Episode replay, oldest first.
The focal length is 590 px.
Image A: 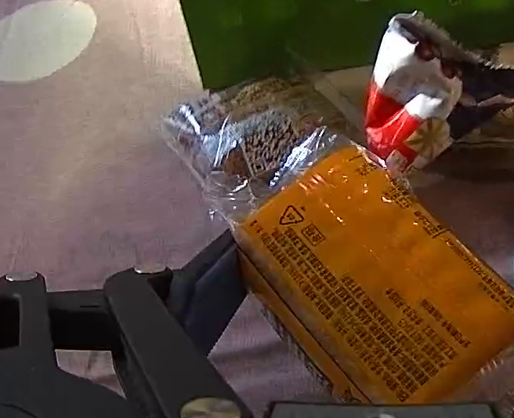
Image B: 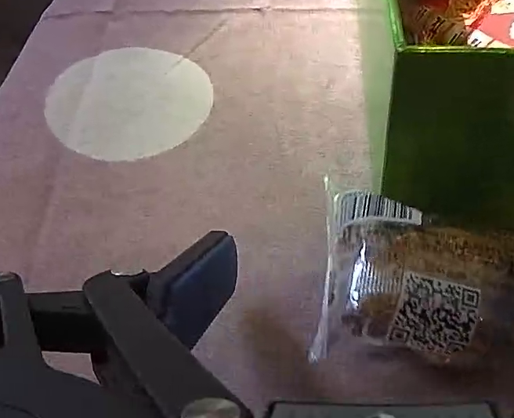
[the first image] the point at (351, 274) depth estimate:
4.9 in.
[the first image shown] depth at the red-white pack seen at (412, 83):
6.6 in.
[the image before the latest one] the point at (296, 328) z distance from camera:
4.9 in.
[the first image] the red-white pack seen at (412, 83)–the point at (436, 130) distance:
0.6 in.
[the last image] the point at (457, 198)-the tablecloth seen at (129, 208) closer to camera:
The point at (457, 198).
